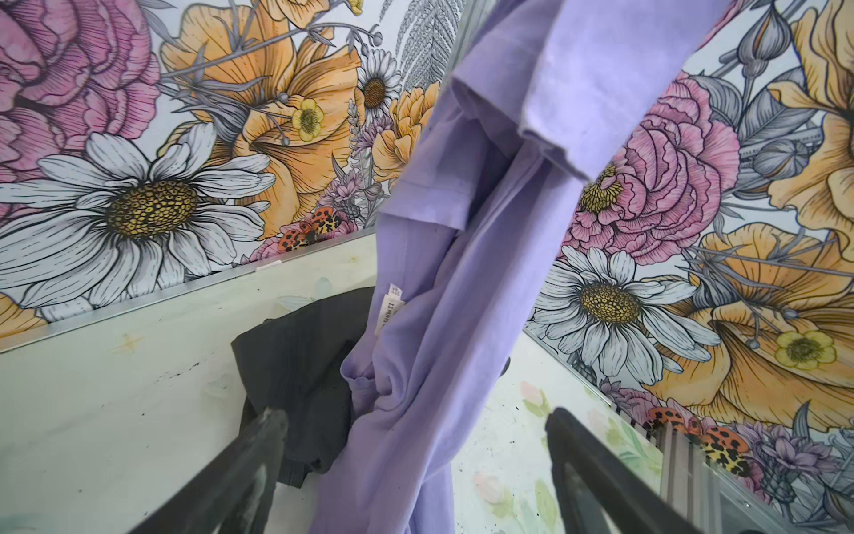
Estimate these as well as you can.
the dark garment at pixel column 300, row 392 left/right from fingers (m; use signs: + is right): -0.11
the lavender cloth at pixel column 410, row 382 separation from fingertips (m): 0.10
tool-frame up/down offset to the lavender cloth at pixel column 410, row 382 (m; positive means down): 0.07
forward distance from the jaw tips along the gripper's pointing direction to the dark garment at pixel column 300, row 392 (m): 0.15
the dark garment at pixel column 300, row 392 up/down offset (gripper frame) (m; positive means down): 0.16
